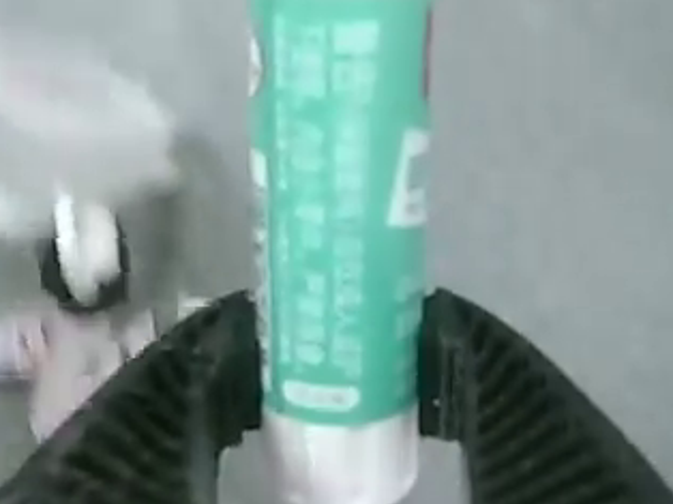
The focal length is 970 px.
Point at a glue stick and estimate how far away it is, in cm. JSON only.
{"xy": [337, 99], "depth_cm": 11.3}
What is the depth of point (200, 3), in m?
0.381
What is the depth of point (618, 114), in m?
0.417
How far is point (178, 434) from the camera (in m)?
0.104
